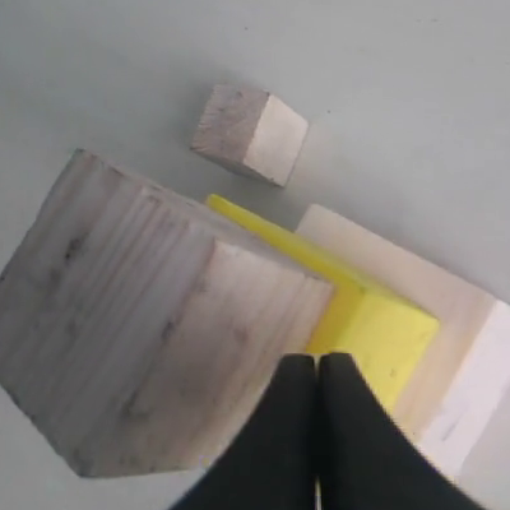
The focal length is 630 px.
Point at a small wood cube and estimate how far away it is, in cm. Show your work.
Location: (250, 133)
Edges: (202, 114), (299, 150)
Size in the image = sqrt((299 - 202)**2 + (150 - 114)**2) = 103 px
Real size ~ 5.4 cm
Depth = focal length * real size / size in the image = 630 * 5.4 / 103 = 33.0 cm
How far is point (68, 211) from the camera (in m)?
0.132
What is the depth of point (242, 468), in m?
0.078
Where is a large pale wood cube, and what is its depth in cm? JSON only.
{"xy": [137, 324], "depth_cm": 11.7}
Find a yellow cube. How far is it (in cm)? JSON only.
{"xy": [369, 321], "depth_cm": 15.7}
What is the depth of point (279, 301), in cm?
13.6
